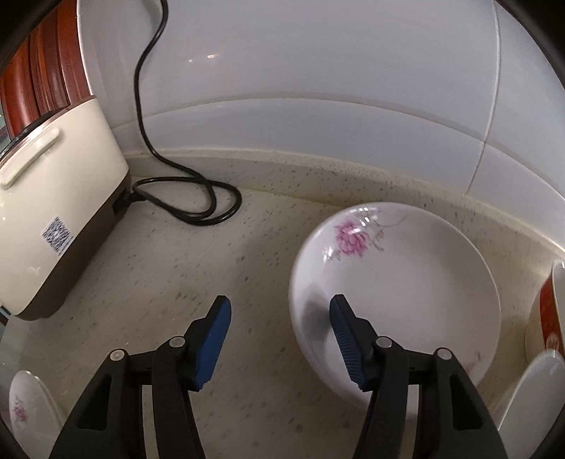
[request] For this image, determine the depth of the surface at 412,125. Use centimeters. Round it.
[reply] Close to 12 cm.
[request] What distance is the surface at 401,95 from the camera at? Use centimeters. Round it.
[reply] 11 cm from the camera.
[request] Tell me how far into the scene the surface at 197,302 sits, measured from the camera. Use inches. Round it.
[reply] It's roughly 5 in from the lens.
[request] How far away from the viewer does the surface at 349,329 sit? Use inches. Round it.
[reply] Estimated at 3 in.
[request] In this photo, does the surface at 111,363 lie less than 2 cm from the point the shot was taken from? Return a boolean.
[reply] false
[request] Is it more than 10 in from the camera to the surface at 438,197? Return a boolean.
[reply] false
